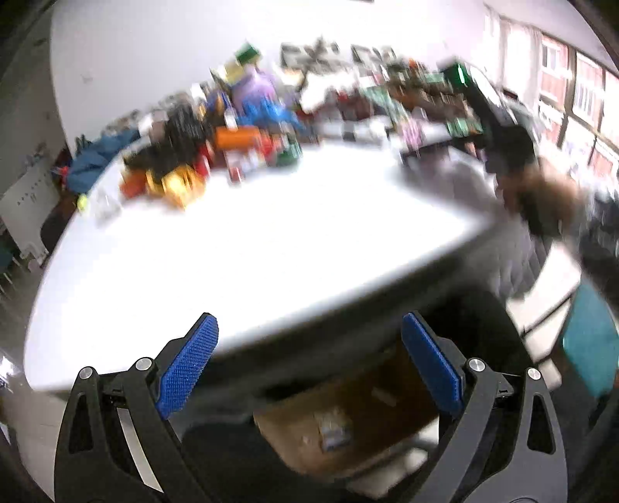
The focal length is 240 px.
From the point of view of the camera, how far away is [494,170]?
0.635 feet

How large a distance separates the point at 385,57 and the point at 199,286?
2483 millimetres

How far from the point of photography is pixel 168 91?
3.975ft

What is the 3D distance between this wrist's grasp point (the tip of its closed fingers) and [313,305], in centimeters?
2.6

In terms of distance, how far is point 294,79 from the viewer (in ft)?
1.16

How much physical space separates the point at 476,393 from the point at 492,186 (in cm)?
31.9

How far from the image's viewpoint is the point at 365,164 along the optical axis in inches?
11.56

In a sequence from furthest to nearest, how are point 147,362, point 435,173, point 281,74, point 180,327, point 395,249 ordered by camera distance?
point 281,74 → point 435,173 → point 395,249 → point 180,327 → point 147,362

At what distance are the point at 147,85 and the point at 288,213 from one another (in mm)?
1885

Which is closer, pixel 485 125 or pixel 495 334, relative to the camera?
pixel 485 125

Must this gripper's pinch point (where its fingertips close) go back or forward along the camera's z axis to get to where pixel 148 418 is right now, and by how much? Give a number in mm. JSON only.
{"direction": "back", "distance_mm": 87}

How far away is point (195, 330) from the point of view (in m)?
0.09

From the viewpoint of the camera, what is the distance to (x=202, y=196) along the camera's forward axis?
26.7cm

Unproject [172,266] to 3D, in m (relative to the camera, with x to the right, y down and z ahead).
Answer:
(-0.124, 0.011, 0.190)

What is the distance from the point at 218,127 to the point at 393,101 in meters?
0.30

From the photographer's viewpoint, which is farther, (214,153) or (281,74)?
(281,74)

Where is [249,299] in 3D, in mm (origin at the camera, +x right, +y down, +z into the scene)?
(-43, 32, 163)

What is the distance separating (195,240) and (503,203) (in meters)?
0.36

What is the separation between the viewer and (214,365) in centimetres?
13.9

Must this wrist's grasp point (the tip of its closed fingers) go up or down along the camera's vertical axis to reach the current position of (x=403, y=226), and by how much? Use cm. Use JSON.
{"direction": "up", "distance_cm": 6.0}

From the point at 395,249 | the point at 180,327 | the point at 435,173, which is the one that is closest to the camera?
the point at 180,327

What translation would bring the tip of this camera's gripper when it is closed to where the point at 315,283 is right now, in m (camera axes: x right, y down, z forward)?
(0.004, -0.014, 0.039)

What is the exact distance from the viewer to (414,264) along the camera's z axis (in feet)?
0.57

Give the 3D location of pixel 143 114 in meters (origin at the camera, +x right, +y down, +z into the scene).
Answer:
(-1.163, -0.969, 1.152)

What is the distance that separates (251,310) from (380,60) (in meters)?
2.42

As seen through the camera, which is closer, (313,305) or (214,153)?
(313,305)

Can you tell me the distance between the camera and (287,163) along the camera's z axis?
294 millimetres
